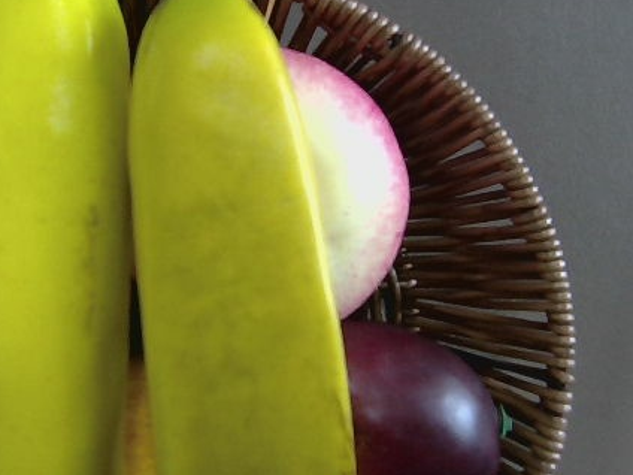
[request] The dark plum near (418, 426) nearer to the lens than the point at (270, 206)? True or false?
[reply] false
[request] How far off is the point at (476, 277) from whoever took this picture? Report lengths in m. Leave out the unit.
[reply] 0.221
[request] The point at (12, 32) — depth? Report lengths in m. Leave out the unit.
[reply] 0.133
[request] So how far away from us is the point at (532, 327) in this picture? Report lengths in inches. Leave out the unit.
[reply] 8.4
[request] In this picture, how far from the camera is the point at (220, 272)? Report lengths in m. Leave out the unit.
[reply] 0.117
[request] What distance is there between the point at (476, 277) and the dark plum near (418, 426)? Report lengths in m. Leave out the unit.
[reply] 0.055
